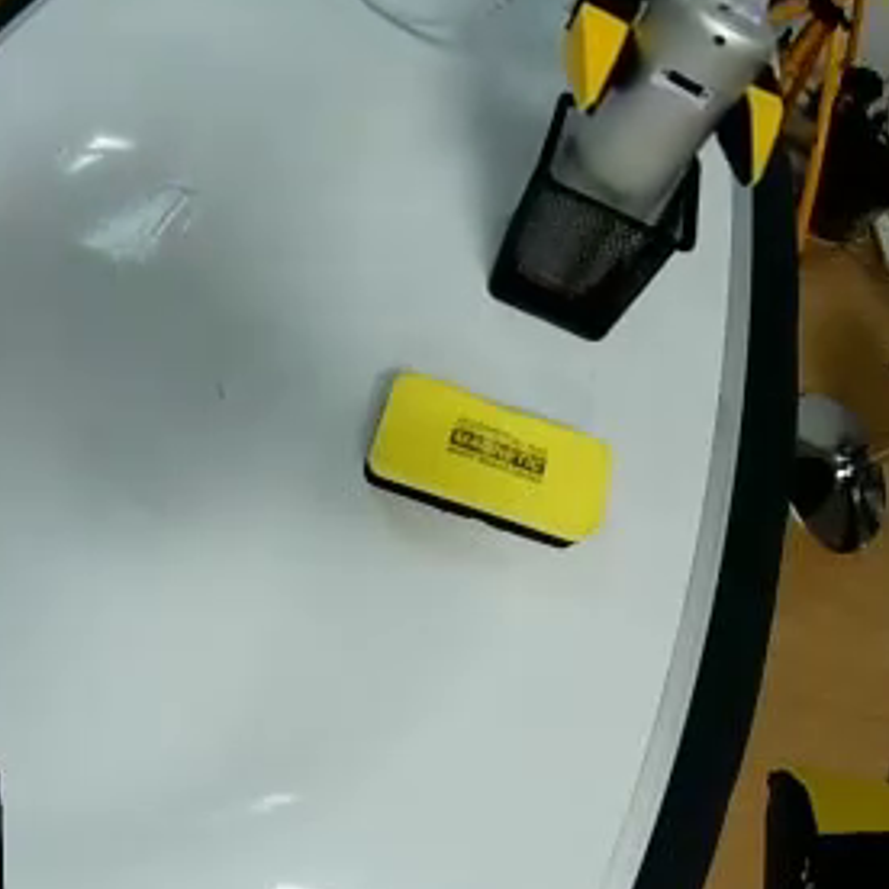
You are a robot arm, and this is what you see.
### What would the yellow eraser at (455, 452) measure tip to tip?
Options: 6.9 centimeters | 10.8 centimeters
10.8 centimeters

